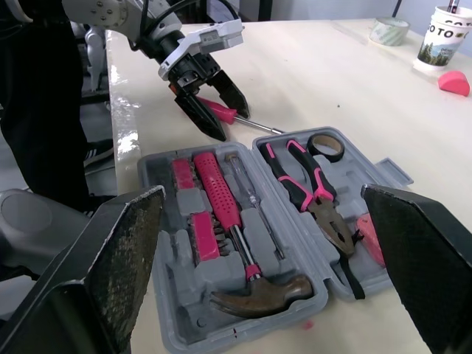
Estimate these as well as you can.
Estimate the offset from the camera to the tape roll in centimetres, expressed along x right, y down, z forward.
(36.3, -34.2, 67.8)
